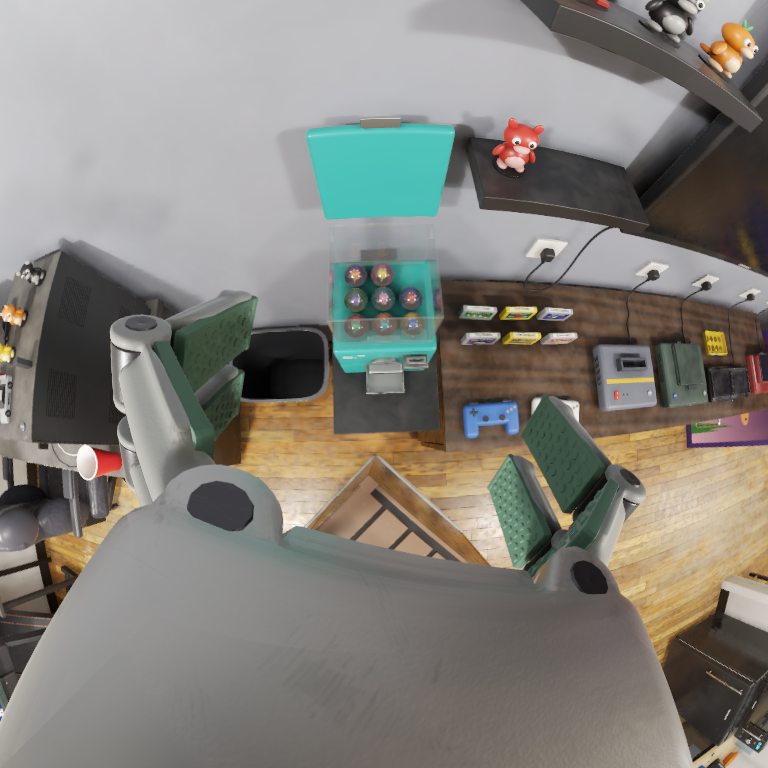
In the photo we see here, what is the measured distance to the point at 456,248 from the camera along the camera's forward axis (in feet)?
2.495

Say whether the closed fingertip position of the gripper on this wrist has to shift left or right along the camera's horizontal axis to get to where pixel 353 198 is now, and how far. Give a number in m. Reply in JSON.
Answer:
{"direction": "left", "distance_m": 0.048}

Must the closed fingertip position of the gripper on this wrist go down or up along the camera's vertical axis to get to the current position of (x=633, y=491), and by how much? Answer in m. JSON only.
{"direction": "down", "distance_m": 0.022}

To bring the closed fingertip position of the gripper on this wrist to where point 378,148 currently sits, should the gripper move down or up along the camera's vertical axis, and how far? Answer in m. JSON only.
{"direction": "up", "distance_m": 0.312}

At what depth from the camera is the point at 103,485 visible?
1.031m

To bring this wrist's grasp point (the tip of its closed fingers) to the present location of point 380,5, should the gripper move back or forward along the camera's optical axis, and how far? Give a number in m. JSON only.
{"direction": "forward", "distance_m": 0.073}

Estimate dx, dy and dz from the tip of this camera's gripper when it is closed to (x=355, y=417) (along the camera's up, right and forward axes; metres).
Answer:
(-0.074, -0.071, 0.698)

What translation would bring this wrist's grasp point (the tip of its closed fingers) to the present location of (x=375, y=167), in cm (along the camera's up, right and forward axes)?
(30.5, -1.3, 27.7)

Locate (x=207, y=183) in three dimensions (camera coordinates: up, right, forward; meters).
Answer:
(0.350, -0.308, 0.471)

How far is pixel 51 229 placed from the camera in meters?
0.439

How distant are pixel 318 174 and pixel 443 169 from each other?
0.574 ft

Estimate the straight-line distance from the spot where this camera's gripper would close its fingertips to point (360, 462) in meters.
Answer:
1.431

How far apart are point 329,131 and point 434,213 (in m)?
0.231

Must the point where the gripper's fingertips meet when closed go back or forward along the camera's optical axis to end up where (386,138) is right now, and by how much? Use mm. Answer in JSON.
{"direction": "forward", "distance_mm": 224}

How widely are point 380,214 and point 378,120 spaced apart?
19.0 cm

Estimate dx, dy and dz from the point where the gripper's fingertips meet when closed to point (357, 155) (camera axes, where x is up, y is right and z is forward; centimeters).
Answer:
(30.9, -3.6, 25.2)

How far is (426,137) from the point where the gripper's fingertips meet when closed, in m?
0.391

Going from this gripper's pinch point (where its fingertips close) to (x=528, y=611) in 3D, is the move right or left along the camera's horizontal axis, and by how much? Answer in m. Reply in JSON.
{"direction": "right", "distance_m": 0.017}

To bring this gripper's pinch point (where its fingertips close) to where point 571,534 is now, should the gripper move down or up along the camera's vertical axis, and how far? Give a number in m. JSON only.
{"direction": "down", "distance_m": 0.024}

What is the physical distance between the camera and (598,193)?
401mm
